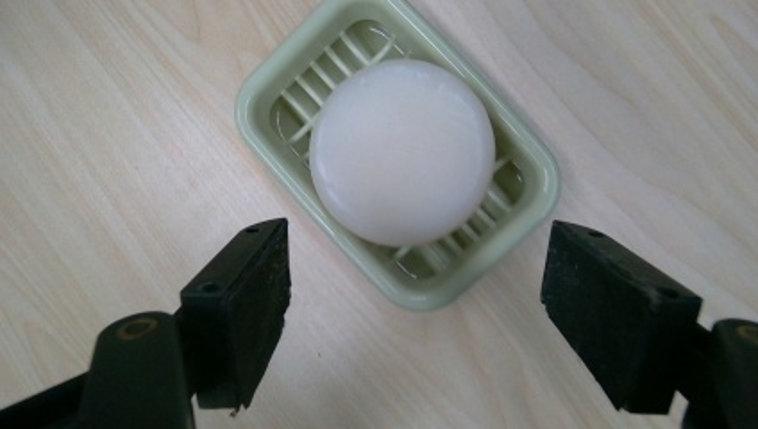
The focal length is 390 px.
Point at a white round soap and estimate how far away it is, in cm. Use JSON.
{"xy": [403, 140], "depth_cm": 12.8}
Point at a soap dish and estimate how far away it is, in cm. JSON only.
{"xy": [356, 33], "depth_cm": 16.3}
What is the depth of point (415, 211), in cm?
13.1
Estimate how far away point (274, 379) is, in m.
0.193
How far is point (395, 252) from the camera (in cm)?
16.8
